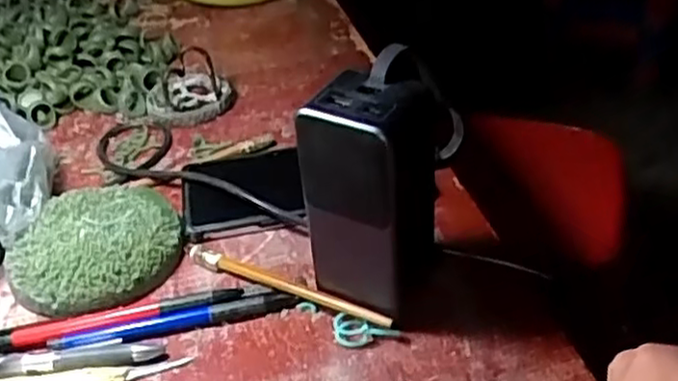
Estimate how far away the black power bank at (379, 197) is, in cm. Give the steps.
Edge pixels: (406, 45), (338, 296)
Physical size ≈ 13.8 cm
Size in pixels = sqrt((406 - 338)^2 + (296 - 45)^2) = 260 px
Focal length ≈ 700 px
Distance from the camera = focal length * physical size / size in pixels = 700 * 13.8 / 260 = 37.2 cm
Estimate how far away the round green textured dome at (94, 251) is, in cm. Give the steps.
Edge pixels: (6, 251), (181, 251)
Physical size ≈ 11.1 cm
Size in pixels = 181 - 6 = 175 px
Distance from the camera = focal length * physical size / size in pixels = 700 * 11.1 / 175 = 44.4 cm
